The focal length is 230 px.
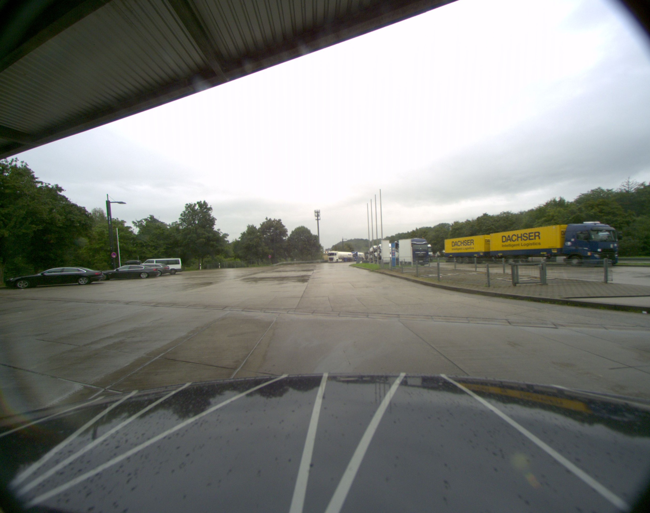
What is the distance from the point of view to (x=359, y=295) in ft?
31.4

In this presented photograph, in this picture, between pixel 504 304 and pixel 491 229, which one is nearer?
pixel 504 304

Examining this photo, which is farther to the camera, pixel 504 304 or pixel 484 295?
pixel 484 295

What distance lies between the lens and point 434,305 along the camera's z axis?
7.39 metres

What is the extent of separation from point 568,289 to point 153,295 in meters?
17.7

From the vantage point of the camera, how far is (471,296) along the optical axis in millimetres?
8566

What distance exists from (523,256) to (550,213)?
20635 mm

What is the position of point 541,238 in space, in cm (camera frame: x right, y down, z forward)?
(2198, -206, 2327)

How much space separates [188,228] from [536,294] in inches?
1768

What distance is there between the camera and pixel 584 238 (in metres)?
19.8

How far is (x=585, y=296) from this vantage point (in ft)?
23.4

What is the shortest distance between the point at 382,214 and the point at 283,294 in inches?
866

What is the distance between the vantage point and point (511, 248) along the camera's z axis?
1048 inches

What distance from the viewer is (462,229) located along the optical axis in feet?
185

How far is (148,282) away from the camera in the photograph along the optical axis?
1838 centimetres

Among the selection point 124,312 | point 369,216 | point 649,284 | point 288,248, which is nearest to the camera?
point 124,312

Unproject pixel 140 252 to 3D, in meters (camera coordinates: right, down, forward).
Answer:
(-29.99, -1.10, 36.87)

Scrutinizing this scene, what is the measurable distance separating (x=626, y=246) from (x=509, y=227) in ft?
59.5

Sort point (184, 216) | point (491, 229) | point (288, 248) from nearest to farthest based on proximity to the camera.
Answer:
point (184, 216)
point (491, 229)
point (288, 248)

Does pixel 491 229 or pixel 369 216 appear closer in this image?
pixel 369 216

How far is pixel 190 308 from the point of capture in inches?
313

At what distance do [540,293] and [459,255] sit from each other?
98.5 ft

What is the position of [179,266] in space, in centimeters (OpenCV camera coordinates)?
(-1827, 91, 2846)
